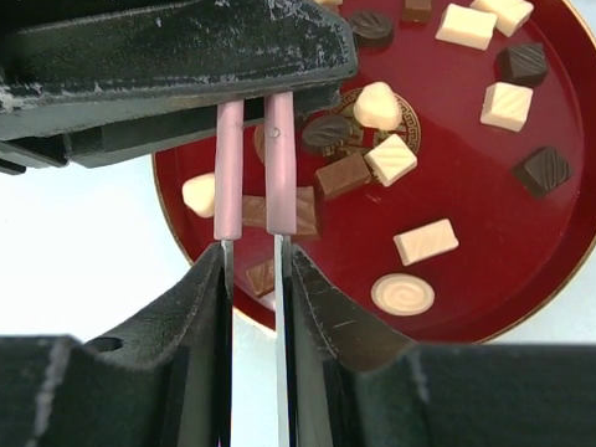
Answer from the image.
real length of the white block at (467, 27) (millimeters): 35
estimated 3D distance, the white block at (467, 27) to the red plate at (524, 245) (millimeters): 151
the white oval chocolate at (400, 294) longest visible dimension (millimeters): 38
the white oval chocolate at (400, 294) width estimate (millimeters): 26
object width the white block at (467, 27) (millimeters): 24
